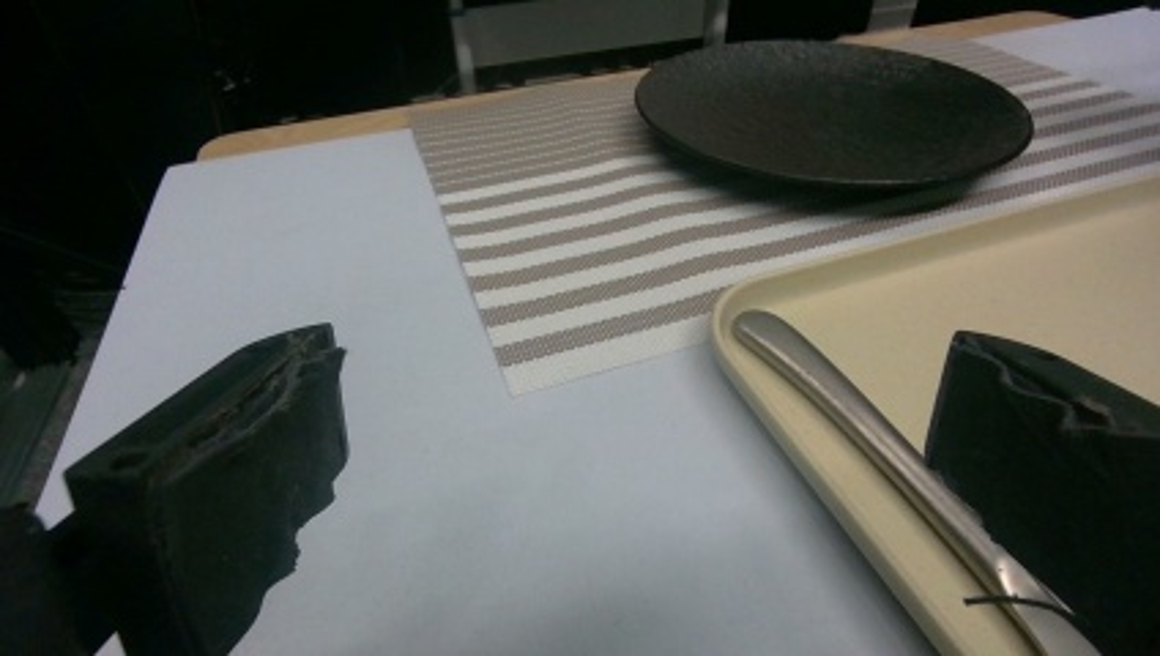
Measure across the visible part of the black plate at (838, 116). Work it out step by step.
Real size ≈ 20.2 cm
Edge pixels: (635, 99), (1033, 129)
Apparent size = √((1033 − 635)² + (129 − 99)²) = 399 px
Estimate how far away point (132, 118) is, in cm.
110.7
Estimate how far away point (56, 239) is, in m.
1.09
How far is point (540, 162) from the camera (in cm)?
33.5
